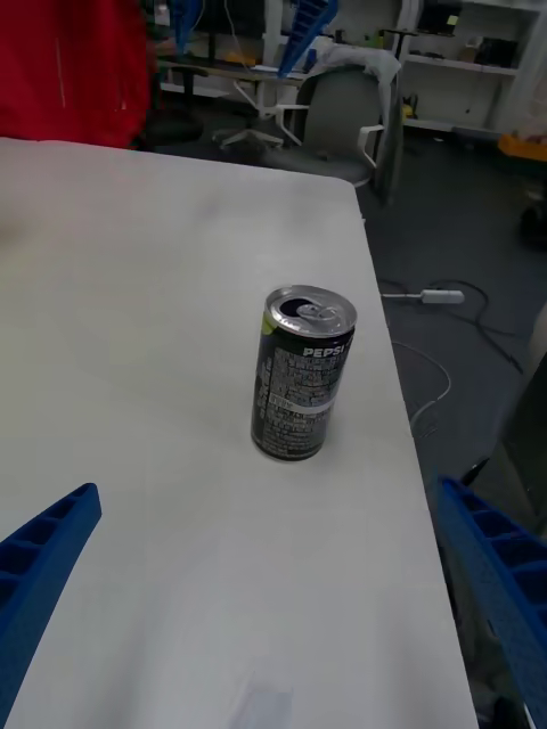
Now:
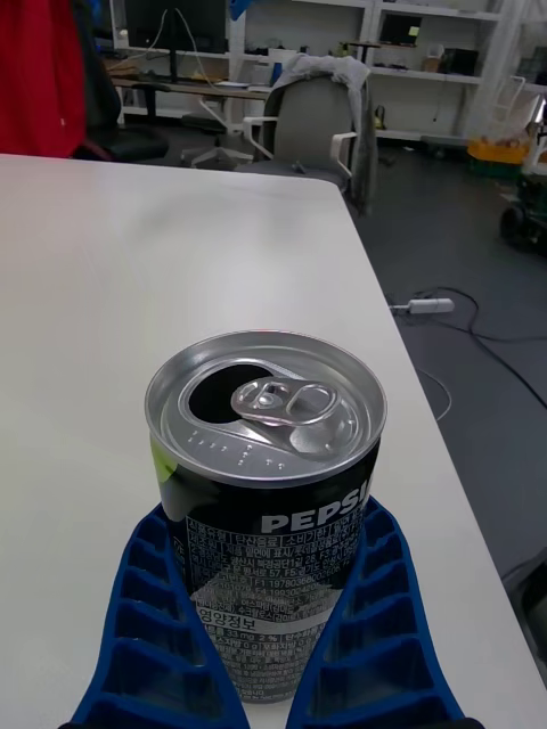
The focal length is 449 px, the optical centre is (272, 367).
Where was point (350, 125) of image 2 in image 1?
[378, 118]
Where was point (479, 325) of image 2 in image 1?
[486, 318]
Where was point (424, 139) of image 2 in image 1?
[455, 130]
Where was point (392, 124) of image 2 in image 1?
[424, 114]
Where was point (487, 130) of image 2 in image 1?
[519, 124]
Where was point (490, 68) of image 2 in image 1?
[528, 61]
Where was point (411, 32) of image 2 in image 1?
[450, 21]
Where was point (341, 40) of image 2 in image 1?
[378, 26]
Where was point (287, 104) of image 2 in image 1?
[319, 93]
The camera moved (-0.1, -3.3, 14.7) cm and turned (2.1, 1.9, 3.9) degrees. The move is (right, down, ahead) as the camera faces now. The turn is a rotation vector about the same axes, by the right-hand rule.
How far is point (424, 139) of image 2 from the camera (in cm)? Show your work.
In image 1: (455, 130)
Lens distortion: small
Corrected for the turn = (455, 130) rotated by (-2.1, -1.9, -3.9) degrees = (419, 142)
Disparity in x = 419 - 424 = -5 px, too small to triangulate
Estimated depth ≈ 526.2 cm
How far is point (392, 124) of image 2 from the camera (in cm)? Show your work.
In image 1: (424, 114)
Lens distortion: small
Corrected for the turn = (424, 114) rotated by (-2.1, -1.9, -3.9) degrees = (388, 129)
Disparity in y = 129 - 124 = 5 px, too small to triangulate
Estimated depth ≈ 537.8 cm
